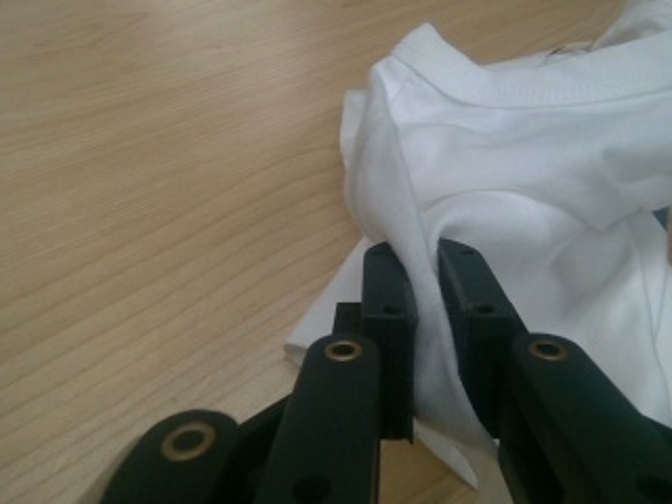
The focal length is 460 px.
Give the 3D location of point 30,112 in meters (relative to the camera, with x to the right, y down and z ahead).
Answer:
(-0.145, -0.066, 0.227)

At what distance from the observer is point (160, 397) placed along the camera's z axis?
154mm

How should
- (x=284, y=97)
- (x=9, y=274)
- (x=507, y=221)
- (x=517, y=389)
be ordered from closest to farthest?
(x=517, y=389)
(x=507, y=221)
(x=9, y=274)
(x=284, y=97)

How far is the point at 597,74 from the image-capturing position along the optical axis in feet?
0.51

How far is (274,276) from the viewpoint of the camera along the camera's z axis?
0.591 ft

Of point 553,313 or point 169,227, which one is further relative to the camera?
point 169,227

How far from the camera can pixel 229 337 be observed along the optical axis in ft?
0.55

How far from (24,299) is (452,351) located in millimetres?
161

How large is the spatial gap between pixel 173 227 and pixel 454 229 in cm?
11.9

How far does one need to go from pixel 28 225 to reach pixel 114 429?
0.311 feet

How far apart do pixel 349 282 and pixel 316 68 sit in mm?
142

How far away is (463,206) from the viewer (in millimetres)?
129

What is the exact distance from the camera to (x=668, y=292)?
168mm

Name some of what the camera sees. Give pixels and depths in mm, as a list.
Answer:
- white cloth [559,177]: 141 mm

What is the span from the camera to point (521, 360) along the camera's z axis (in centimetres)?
6.8

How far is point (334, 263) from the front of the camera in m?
0.18

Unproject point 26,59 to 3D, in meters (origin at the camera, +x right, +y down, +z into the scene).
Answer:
(-0.160, -0.100, 0.249)

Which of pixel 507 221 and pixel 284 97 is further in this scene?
pixel 284 97
